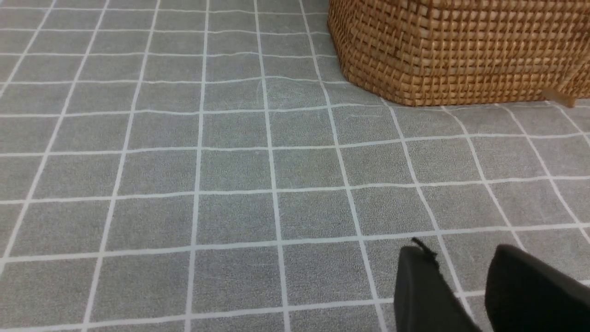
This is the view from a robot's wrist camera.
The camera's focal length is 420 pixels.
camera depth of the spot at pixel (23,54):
35.5 cm
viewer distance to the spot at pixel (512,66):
32.7 cm
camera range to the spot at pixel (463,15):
29.2 cm
